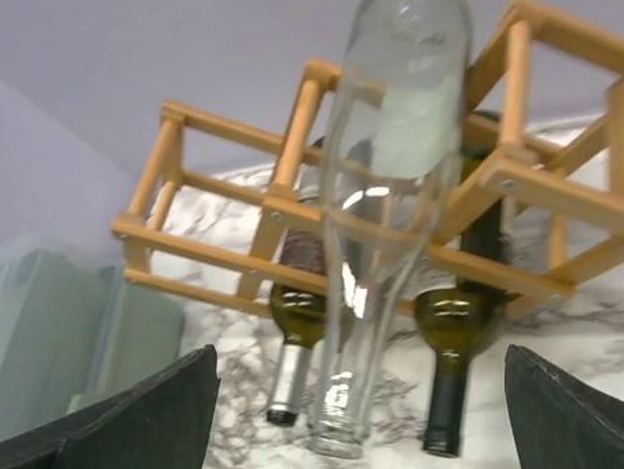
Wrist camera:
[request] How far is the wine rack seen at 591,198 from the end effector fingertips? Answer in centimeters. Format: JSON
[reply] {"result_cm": 18.3}
